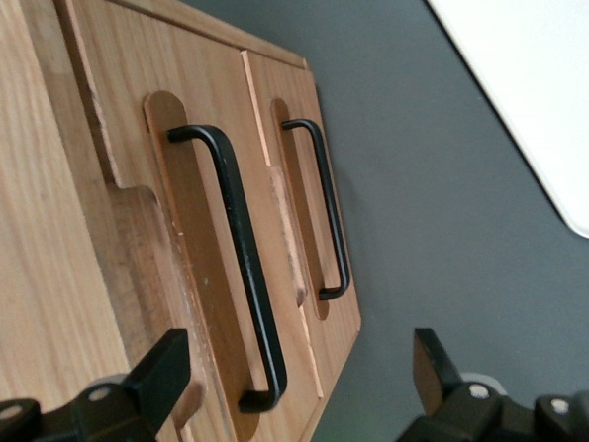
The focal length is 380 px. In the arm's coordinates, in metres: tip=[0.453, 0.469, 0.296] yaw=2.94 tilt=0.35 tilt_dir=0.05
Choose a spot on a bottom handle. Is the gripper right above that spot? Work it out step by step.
Bottom handle: pixel (332, 215)
Spot straight below the gripper: (403, 193)
Error right in the picture ≈ -0.048 m
Error up in the picture ≈ 0.000 m
Picture right, in the arm's axes = (cos(yaw), sin(yaw)) = (cos(2.94), sin(2.94)) = (-0.980, 0.200)
Picture up, in the arm's axes = (-sin(yaw), cos(yaw)) = (-0.200, -0.980)
Move = error right * picture right + error up * picture up = -0.048 * (-0.980, 0.200) + 0.000 * (-0.200, -0.980) = (0.047, -0.010) m
New position = tip + move = (0.453, 0.469) + (0.047, -0.010) = (0.500, 0.459) m
Distance to move = sqrt(0.047^2 + (-0.010)^2) = 0.048 m
Lined up (within 0.02 m)? 0.048 >= 0.02, so no
